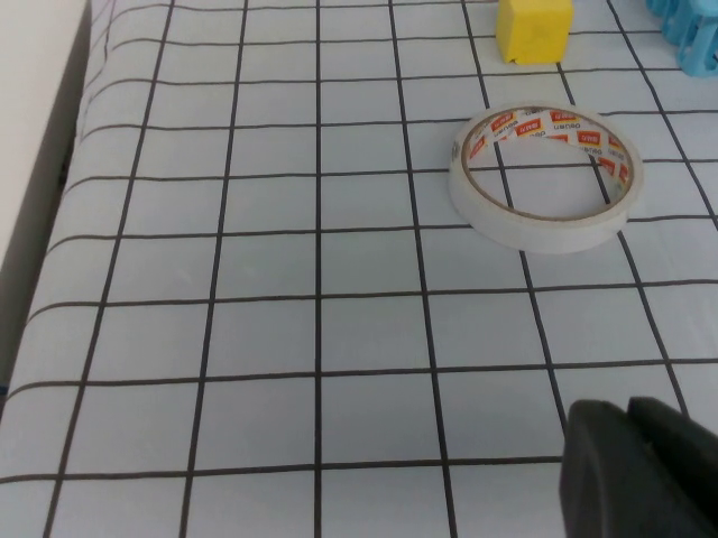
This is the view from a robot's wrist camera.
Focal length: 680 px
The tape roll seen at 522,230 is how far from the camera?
331 millimeters.
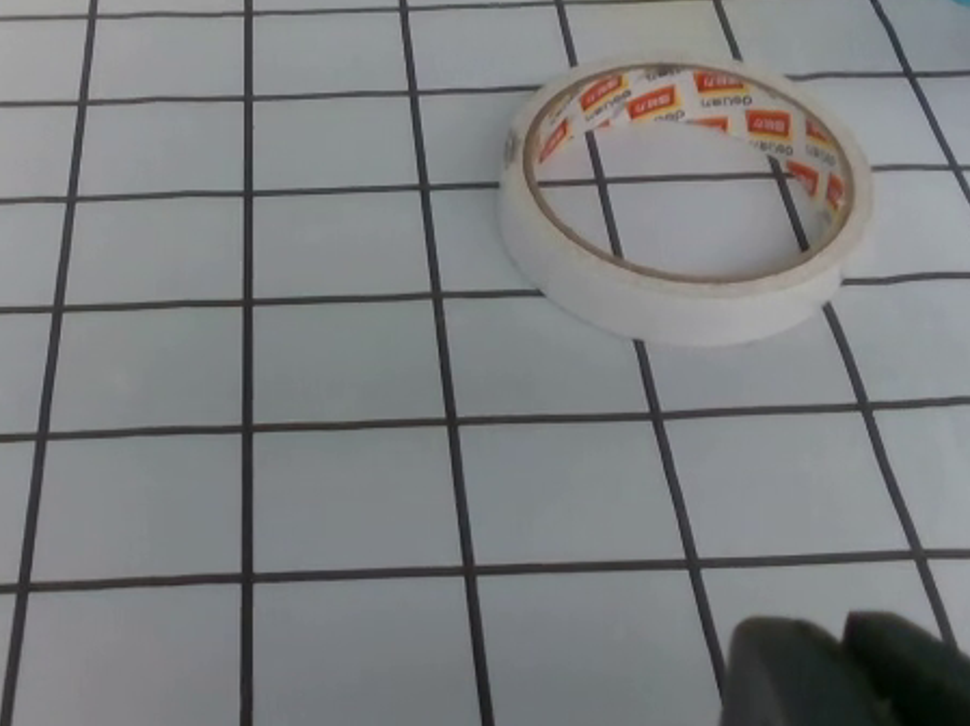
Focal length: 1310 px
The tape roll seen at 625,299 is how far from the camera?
333 millimeters.
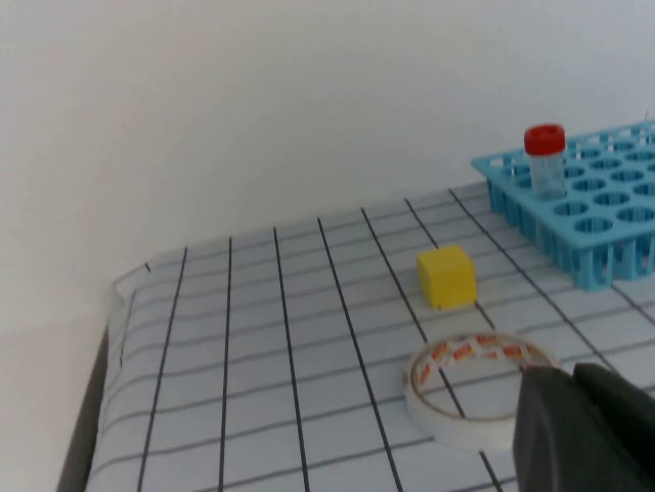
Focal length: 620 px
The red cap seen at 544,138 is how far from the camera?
505 millimeters.
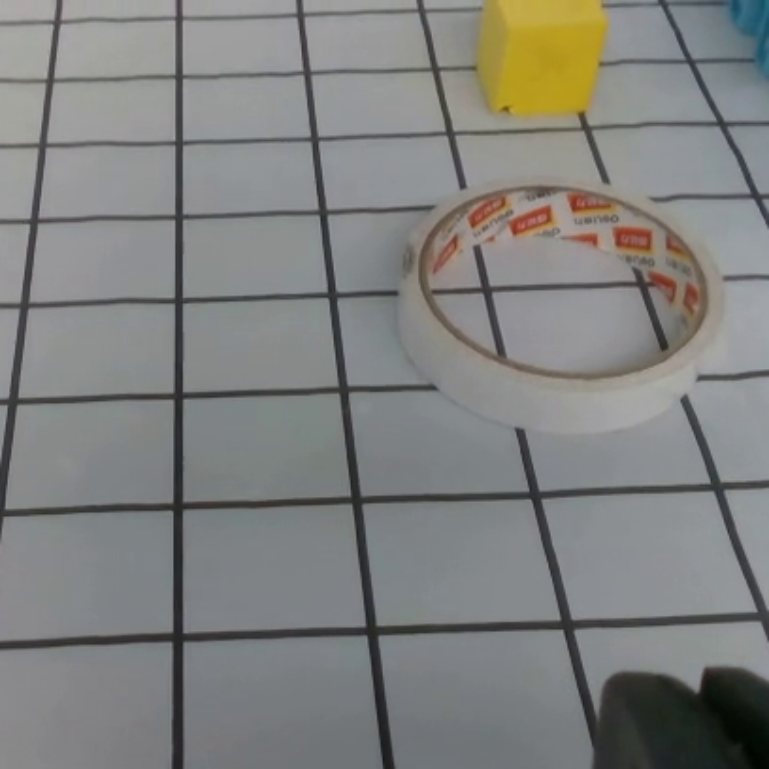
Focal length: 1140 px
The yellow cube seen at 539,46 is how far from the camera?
418 millimeters.
